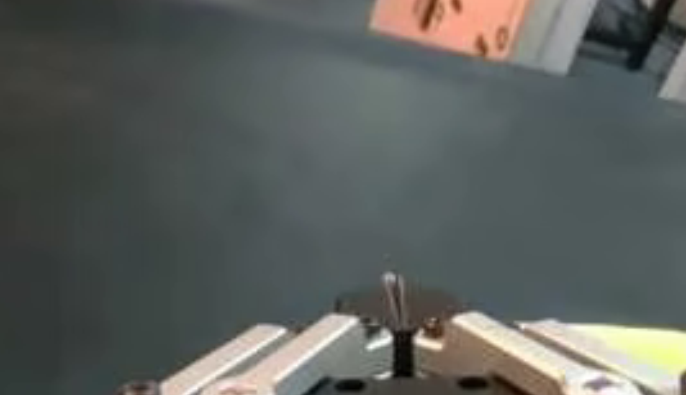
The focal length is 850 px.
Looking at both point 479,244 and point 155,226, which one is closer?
point 155,226

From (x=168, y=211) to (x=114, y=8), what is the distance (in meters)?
0.17

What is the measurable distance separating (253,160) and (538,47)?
94.3cm

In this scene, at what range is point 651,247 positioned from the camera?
0.47m

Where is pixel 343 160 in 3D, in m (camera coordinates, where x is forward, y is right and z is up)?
(0.451, 0.000, 0.020)

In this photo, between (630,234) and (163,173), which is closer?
(163,173)

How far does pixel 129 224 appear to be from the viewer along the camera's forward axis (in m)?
0.37

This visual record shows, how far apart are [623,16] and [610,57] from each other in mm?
342

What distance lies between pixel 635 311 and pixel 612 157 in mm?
137

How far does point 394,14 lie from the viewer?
1829 millimetres

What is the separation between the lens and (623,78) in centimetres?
244.0

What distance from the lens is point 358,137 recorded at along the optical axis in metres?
0.47

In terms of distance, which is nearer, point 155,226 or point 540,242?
point 155,226

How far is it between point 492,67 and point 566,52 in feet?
2.51

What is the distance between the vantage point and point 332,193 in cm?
42.6

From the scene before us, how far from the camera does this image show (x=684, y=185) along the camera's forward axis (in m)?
0.53

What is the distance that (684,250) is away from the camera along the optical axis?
47.3cm

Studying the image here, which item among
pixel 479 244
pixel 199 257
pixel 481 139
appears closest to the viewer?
pixel 199 257

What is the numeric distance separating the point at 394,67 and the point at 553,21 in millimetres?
790

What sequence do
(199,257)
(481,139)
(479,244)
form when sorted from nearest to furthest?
(199,257), (479,244), (481,139)

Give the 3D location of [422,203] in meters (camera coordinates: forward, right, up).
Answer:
(0.440, 0.041, -0.003)

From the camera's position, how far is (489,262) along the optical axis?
16.51 inches

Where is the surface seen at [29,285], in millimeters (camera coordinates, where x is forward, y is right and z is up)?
(334, -121, -33)
